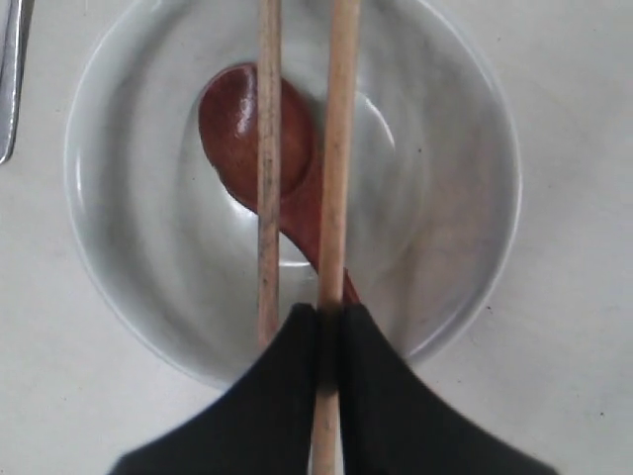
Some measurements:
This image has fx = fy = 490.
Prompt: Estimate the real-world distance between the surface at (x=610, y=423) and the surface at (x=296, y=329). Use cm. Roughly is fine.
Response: 17 cm

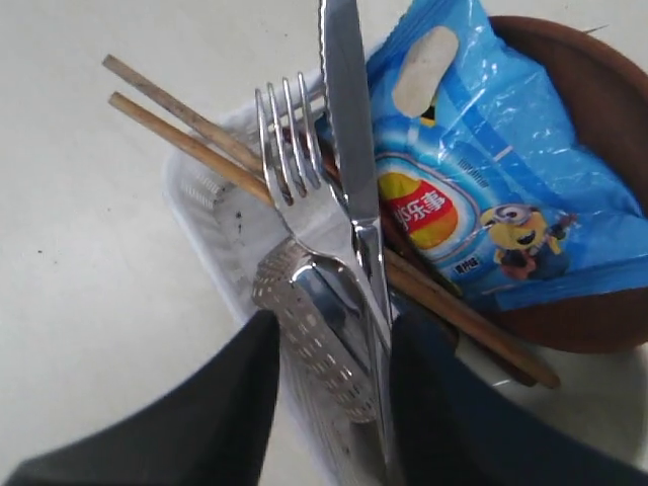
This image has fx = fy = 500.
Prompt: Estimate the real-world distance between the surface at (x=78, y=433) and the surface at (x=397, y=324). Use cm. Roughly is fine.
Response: 21 cm

